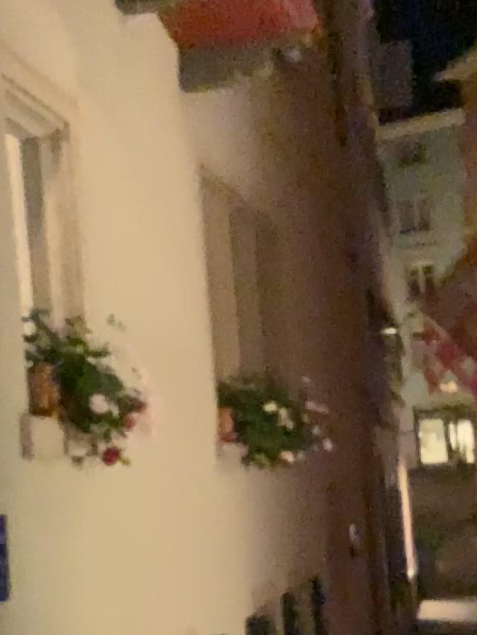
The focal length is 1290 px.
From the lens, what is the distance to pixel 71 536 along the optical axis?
4752mm

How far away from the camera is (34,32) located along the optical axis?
15.7ft

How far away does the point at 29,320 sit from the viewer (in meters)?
4.48

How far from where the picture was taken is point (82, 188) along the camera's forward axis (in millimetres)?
4997
